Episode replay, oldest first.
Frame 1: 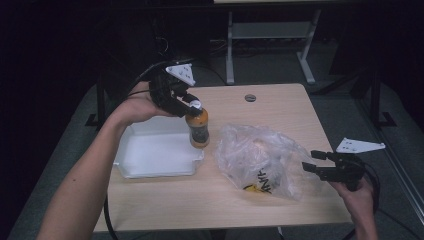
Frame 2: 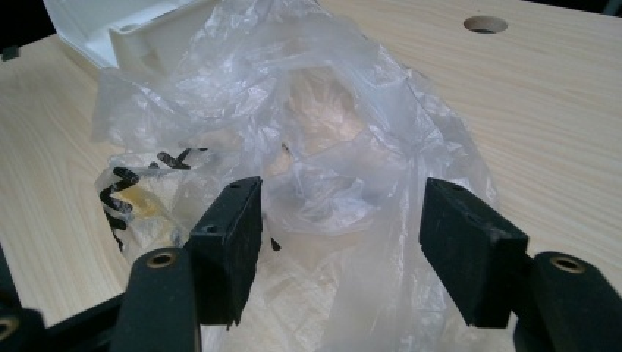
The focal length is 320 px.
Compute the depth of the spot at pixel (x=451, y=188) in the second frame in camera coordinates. It's about 0.093 m away.
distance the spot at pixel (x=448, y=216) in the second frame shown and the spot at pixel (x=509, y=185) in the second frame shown Straight line: 0.180 m.
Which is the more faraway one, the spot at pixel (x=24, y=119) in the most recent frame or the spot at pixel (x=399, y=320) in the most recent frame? It's the spot at pixel (x=24, y=119) in the most recent frame.
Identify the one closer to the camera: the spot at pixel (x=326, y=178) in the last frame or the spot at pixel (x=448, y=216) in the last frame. The spot at pixel (x=448, y=216) in the last frame, it seems.
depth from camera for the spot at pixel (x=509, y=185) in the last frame 0.229 m, roughly.
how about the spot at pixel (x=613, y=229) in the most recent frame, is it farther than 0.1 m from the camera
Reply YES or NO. YES
